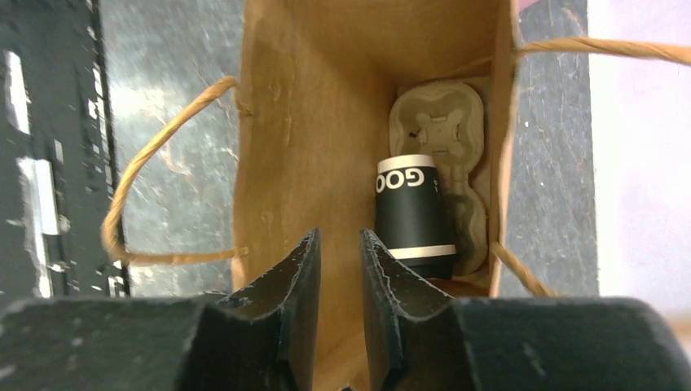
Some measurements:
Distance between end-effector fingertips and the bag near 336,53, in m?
0.178

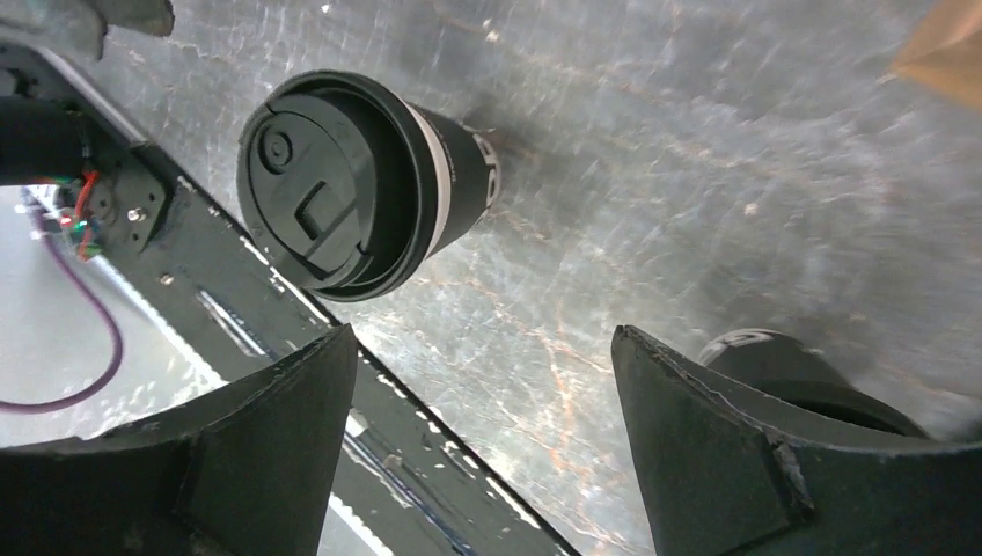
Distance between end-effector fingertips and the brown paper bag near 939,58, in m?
0.229

